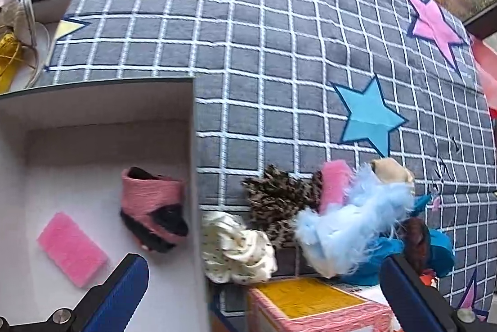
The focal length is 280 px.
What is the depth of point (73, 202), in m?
0.240
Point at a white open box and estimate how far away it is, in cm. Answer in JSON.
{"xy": [90, 122], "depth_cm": 24.9}
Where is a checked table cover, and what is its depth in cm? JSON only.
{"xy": [270, 28], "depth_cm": 33.1}
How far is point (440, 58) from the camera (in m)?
0.427
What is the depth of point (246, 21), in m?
0.322
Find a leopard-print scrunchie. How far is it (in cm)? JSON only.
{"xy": [277, 196], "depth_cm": 28.6}
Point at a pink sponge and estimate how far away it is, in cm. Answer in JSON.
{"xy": [336, 183], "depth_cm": 28.1}
